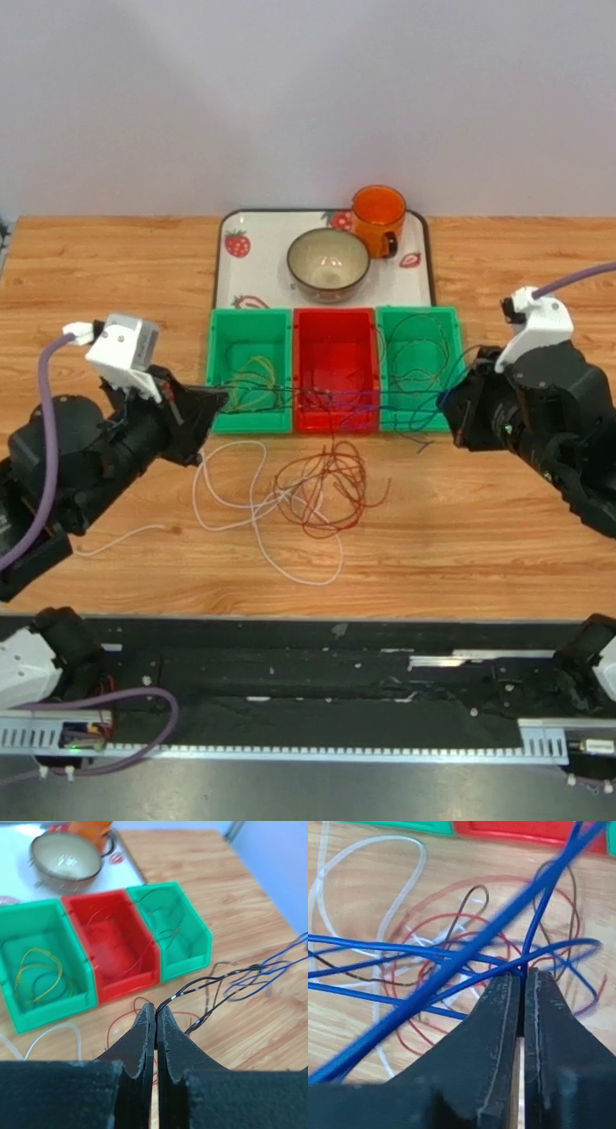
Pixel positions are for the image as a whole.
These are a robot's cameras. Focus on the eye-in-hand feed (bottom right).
Input: What's the depth of the spot at pixel (589, 942) in this frame (inches)? Return JSON.
Output: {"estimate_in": 15.8}
Input: What's the depth of the spot at pixel (505, 1039) in this frame (inches)? Return JSON.
Output: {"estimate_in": 3.8}
Input: What's the depth of the spot at pixel (320, 1046) in this frame (inches)? Return JSON.
Output: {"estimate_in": 19.9}
Input: What's the depth of the spot at pixel (369, 882) in this frame (inches)? Return JSON.
Output: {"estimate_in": 19.5}
